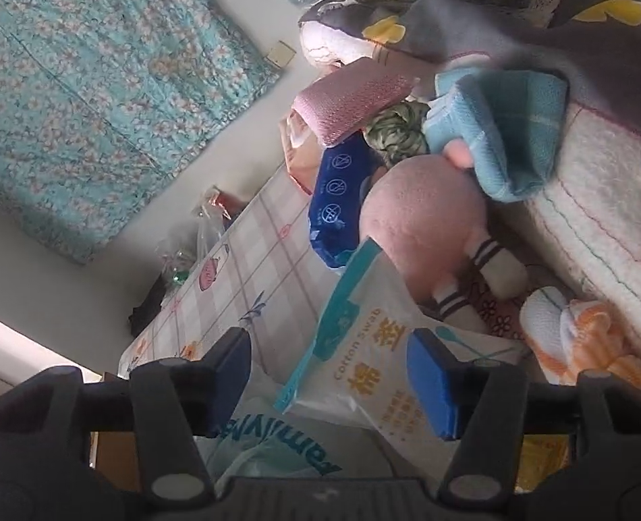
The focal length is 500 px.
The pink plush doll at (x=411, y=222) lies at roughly twelve inches from the camera.
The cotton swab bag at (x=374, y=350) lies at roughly eleven inches from the camera.
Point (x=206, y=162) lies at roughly seventy-nine inches from the camera.
